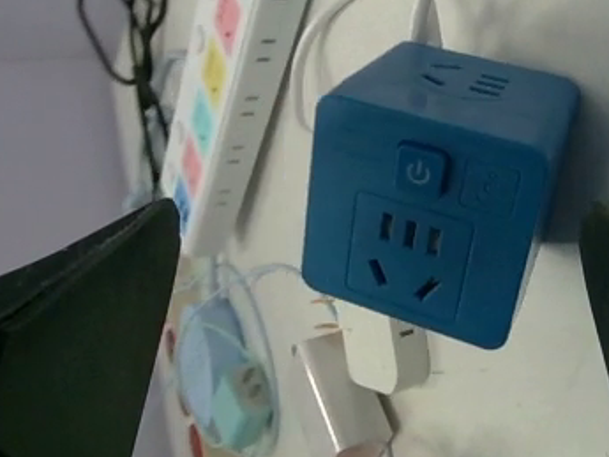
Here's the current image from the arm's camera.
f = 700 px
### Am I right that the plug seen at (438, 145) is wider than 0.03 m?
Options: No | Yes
Yes

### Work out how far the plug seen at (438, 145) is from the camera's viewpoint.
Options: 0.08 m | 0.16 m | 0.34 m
0.16 m

